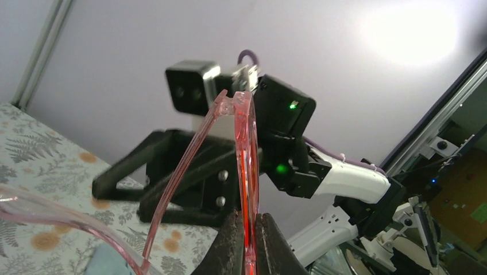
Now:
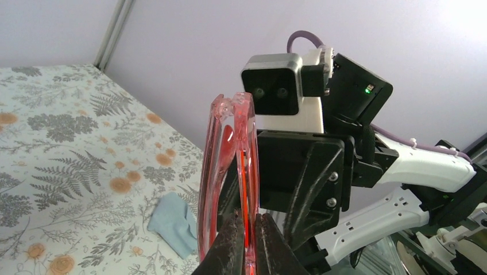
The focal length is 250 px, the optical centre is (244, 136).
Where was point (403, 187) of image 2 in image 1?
[334, 204]
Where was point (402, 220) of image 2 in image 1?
[335, 236]
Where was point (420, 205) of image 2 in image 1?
[349, 220]
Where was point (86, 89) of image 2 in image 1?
[1, 132]
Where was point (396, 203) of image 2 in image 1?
[329, 220]
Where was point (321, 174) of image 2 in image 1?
hidden
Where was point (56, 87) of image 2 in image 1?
out of view
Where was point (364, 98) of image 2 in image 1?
moved
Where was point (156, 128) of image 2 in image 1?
[91, 168]
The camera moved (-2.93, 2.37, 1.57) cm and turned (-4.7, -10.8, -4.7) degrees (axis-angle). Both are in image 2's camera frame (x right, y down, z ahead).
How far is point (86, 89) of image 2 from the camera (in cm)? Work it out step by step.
Same point in image 1: (1, 132)
Lens distortion: small
Corrected for the turn = (1, 132) rotated by (4.7, 10.8, 4.7) degrees = (80, 98)
Disparity in y = 98 - 89 = 9 px, too small to triangulate
Depth: about 66.2 cm
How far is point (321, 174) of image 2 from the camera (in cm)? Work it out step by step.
Same point in image 1: hidden, so can't triangulate
Depth: about 16.5 cm
